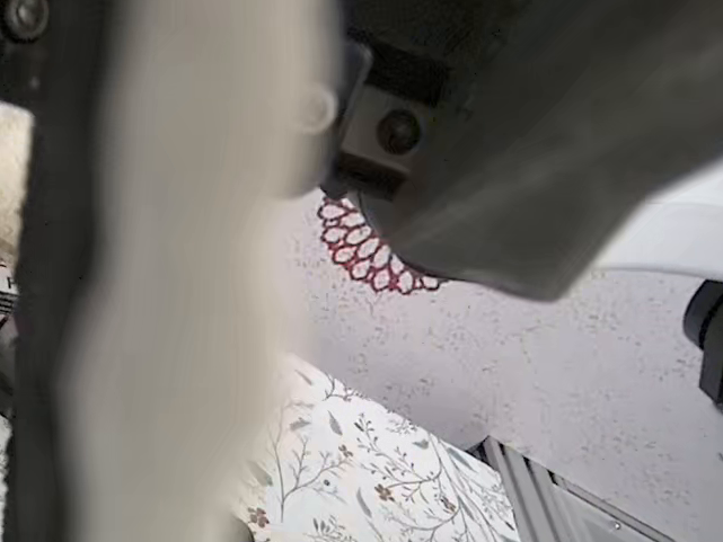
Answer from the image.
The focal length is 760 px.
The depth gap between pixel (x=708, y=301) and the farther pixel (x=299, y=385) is 24.2 centimetres.
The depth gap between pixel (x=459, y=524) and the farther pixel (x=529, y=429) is 22.4 centimetres.
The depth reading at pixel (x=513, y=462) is 89.3 centimetres.
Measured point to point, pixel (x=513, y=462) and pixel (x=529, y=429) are 4.9 centimetres apart.
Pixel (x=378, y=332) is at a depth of 88.9 centimetres.
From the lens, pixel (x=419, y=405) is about 92.8 centimetres away.
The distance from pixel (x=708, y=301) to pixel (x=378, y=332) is 43.4 centimetres.
